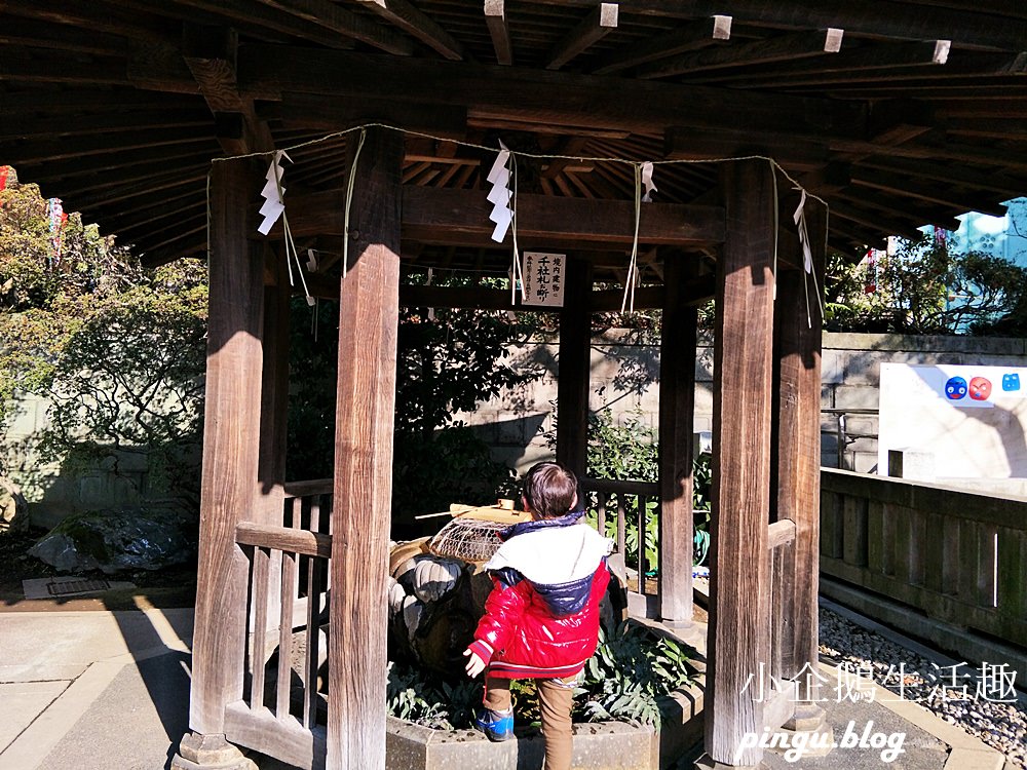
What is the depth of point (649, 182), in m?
3.64
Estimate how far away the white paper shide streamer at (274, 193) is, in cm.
349.4
